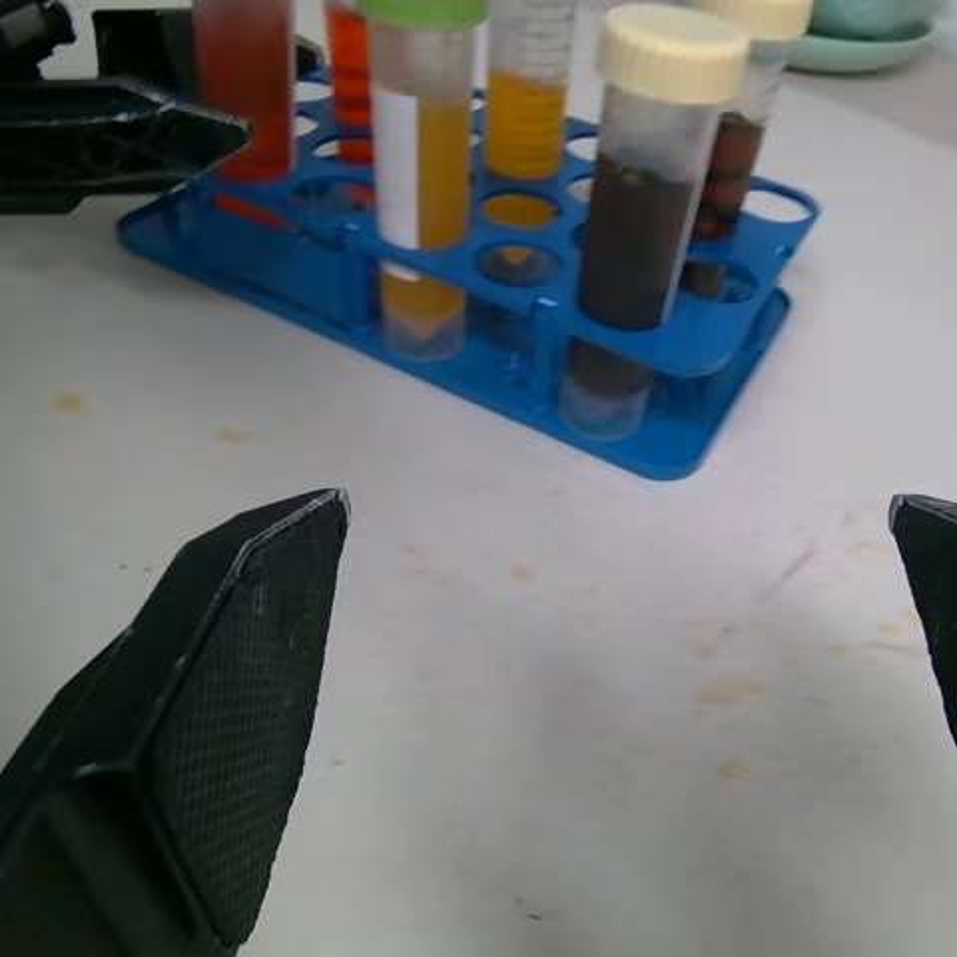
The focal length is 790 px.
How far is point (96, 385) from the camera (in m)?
0.246
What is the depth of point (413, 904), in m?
0.155
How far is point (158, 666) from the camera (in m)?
0.060
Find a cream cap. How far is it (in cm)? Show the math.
Position in the image: (674, 54)
Edges: (601, 41), (742, 67)
Span in pixels = √((742 − 601)² + (67 − 41)²) = 143 px
Actual span ≈ 3.3 cm
Depth = focal length × actual span ÷ span in pixels = 790 × 3.3 ÷ 143 = 18.2 cm
